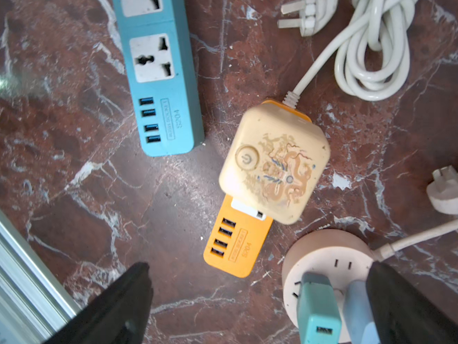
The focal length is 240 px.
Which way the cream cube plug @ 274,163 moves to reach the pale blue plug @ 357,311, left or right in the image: right.
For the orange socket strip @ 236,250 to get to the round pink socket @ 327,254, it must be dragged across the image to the right.
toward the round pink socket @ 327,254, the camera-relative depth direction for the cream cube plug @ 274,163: farther
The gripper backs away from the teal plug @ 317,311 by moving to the left.
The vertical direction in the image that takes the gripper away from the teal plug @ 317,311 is up.
